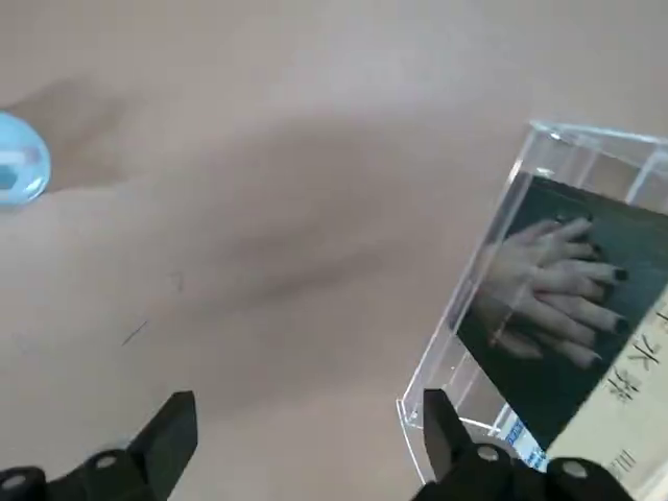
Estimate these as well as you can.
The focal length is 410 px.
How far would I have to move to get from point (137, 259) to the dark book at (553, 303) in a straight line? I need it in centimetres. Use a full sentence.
The direct distance between point (137, 259) and the dark book at (553, 303) works out to 37.2 cm.

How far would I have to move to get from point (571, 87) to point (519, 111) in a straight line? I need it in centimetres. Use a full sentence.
The direct distance between point (571, 87) and point (519, 111) works out to 4.5 cm.

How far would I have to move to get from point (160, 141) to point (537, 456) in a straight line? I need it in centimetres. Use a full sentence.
The direct distance between point (160, 141) and point (537, 456) works out to 41.0 cm.

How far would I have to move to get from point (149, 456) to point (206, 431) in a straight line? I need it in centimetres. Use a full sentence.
The direct distance between point (149, 456) and point (206, 431) works out to 40.0 cm.

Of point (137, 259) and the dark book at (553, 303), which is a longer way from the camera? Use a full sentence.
Given point (137, 259) and the dark book at (553, 303), the farther one from the lens is point (137, 259).

